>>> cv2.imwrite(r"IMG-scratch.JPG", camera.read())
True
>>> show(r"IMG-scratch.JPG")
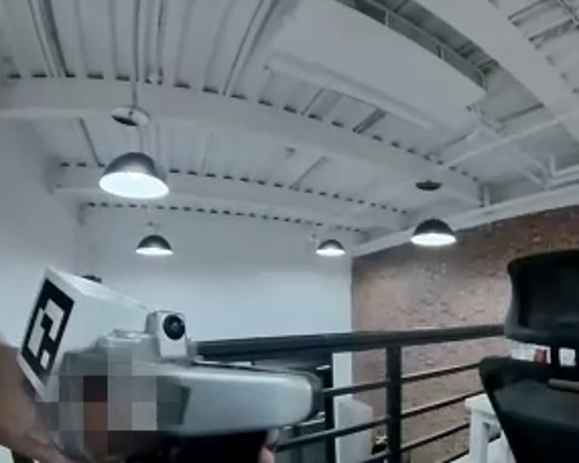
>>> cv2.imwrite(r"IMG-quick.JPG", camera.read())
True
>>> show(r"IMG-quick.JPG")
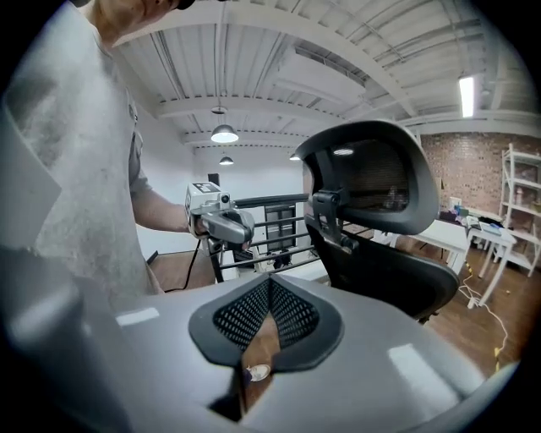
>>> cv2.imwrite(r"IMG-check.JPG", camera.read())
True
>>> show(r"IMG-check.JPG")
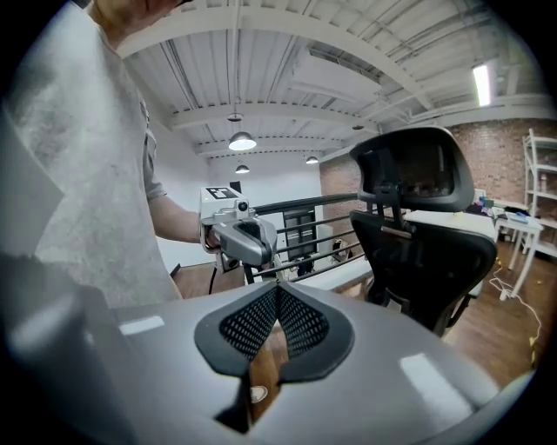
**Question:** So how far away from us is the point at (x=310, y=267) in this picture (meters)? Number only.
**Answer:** 5.9

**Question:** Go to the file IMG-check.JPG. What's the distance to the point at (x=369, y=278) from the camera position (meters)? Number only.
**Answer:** 1.3

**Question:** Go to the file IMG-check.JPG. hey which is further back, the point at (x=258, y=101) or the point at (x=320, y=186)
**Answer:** point at (x=320, y=186)

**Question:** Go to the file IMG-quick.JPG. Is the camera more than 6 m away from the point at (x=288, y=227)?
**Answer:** Yes

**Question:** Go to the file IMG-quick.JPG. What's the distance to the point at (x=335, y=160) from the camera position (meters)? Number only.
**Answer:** 0.2

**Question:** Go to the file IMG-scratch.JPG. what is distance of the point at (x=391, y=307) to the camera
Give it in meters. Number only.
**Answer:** 5.8

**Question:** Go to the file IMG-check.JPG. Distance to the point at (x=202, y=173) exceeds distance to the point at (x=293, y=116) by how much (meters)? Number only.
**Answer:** 1.8

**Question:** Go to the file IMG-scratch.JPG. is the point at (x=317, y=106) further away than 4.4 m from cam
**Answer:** No

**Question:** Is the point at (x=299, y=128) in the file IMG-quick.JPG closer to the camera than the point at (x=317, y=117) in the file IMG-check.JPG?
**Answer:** No

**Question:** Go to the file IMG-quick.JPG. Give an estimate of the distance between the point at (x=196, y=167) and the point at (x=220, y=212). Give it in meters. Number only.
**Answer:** 6.3

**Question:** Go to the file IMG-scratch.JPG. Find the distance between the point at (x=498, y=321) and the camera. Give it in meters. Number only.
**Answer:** 3.4

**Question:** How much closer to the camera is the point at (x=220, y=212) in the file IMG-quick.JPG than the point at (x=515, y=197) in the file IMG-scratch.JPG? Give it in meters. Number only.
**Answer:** 3.4

